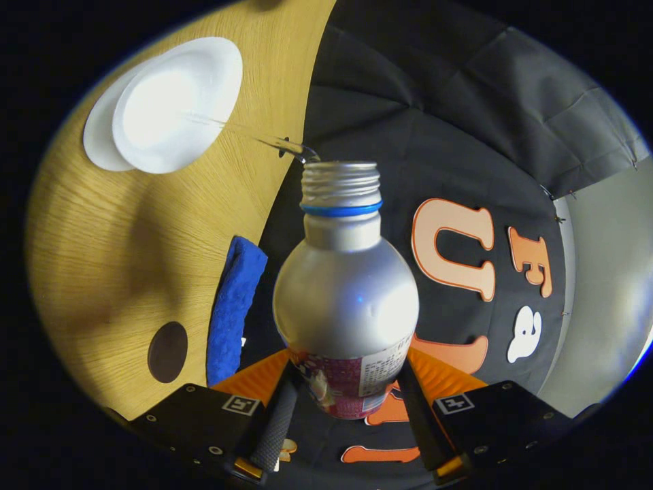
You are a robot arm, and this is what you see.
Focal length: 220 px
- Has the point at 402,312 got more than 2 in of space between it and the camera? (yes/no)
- yes
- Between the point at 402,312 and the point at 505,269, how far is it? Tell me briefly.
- Straight-line distance, the point at 505,269 to the point at 402,312: 27.6 in.
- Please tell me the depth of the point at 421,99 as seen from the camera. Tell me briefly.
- The point at 421,99 appears at a camera distance of 19.2 in.
